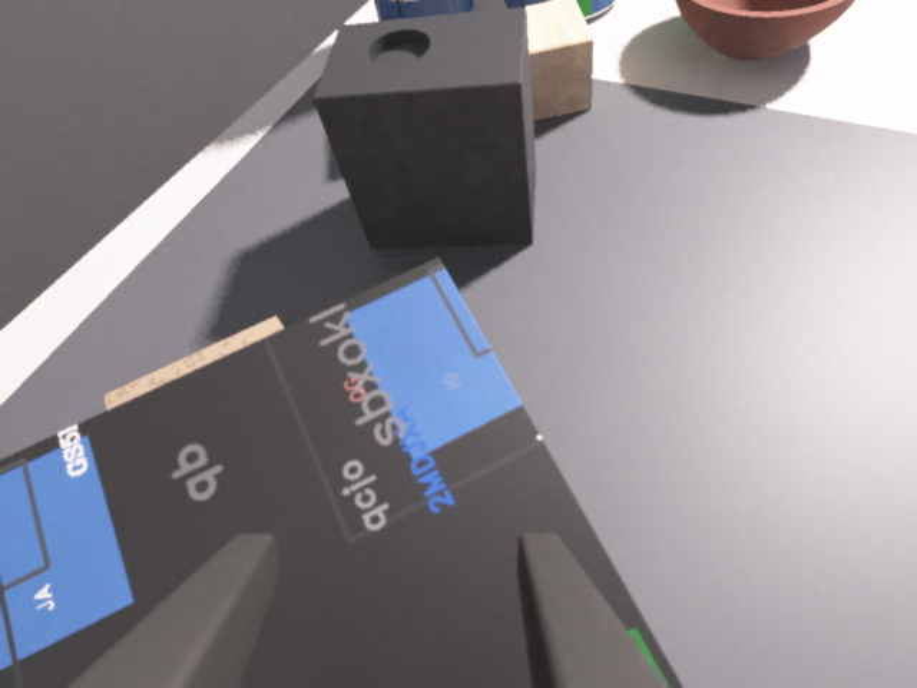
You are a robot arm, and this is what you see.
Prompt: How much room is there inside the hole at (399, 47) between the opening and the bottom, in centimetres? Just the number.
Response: 0.6

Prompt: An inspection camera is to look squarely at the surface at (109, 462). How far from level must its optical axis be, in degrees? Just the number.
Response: 76

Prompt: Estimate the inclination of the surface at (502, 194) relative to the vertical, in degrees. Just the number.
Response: 0

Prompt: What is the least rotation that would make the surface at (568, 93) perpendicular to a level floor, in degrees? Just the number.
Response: 0

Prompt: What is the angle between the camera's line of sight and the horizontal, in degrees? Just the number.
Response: 55

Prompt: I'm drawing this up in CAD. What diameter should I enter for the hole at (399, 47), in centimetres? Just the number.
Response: 2.2

